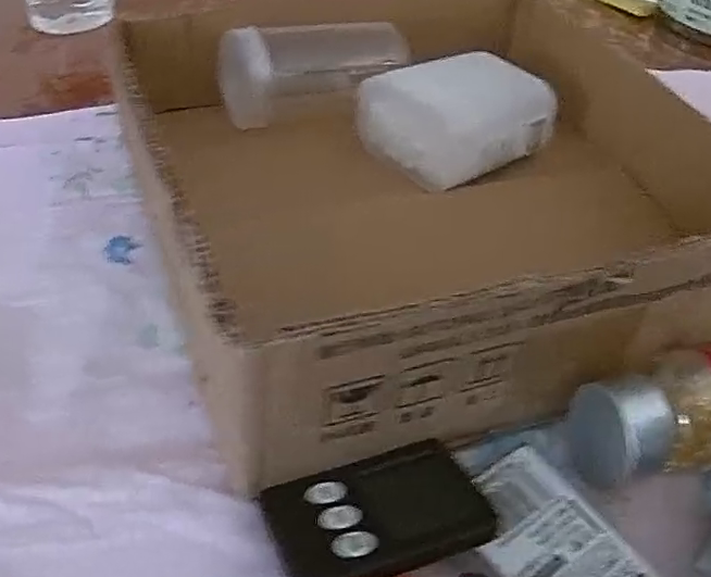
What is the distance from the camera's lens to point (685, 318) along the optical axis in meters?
0.294

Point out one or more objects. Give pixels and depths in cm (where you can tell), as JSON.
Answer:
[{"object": "black timer", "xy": [376, 518], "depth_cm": 24.4}, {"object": "white container", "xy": [458, 116], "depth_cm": 36.7}, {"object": "clear jar", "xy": [306, 67]}, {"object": "open cardboard box", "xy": [512, 345], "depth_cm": 26.0}, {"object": "glitter jar", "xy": [664, 410], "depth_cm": 26.6}]

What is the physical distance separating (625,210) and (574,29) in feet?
0.366

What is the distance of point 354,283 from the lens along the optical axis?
12.92 inches

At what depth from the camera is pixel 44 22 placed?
524 millimetres

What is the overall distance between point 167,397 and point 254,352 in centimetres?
9.2

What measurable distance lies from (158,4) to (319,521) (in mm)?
457

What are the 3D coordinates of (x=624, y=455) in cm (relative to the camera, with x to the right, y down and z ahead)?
(9.4, 5.4, 26.3)

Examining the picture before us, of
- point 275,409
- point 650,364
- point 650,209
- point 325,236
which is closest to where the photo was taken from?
point 275,409

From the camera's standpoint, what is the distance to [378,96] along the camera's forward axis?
0.386 meters

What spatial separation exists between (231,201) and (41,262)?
9.0cm

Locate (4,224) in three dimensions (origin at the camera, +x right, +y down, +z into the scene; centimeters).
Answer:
(-16.4, -3.3, 35.8)

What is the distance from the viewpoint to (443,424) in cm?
27.6

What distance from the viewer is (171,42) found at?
39.9cm

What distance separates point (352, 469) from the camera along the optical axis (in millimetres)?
266

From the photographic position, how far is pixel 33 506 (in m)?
0.249

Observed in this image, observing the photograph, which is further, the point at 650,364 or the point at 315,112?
the point at 315,112

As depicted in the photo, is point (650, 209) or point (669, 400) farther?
point (650, 209)
